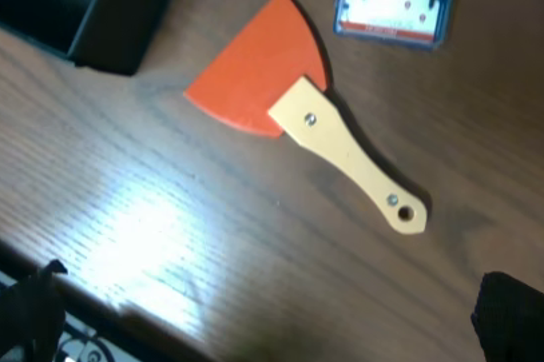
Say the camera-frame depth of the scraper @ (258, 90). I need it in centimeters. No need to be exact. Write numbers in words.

twenty-nine centimetres

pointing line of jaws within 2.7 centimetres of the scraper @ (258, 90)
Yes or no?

yes

